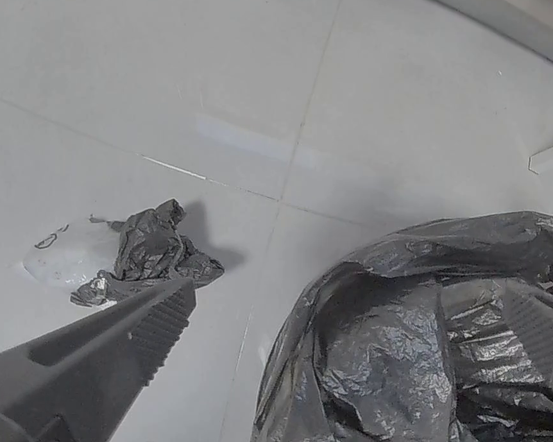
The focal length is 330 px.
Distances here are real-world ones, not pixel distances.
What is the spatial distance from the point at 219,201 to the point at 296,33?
0.276 m

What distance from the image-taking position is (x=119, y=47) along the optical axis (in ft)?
1.344

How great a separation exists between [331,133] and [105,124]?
11.71 inches

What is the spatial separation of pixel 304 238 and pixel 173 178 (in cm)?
17.3

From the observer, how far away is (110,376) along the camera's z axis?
0.241 feet

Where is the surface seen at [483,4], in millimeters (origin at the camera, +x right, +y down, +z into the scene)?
(378, -385, 441)

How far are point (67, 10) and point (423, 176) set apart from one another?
0.593 meters

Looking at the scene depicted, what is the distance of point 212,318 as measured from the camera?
0.388 metres

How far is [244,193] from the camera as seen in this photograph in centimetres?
40.9

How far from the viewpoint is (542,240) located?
16.7 cm

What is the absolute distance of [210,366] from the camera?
14.97 inches

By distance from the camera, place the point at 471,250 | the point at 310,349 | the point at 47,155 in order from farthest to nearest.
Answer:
the point at 47,155 → the point at 471,250 → the point at 310,349

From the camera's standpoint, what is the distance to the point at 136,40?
414 millimetres

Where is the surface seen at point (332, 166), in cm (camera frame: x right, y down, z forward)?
(7.2, -7.0, 42.6)

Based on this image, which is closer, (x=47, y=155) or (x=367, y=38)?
(x=47, y=155)

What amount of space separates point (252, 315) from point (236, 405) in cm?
10.6

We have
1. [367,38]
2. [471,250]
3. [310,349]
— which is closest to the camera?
[310,349]

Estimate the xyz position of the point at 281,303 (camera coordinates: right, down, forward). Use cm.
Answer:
(0.4, 9.6, 39.8)

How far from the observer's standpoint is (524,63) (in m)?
0.502

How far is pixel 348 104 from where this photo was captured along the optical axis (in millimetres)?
440

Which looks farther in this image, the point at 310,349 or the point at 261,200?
the point at 261,200

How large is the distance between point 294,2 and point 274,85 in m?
0.164
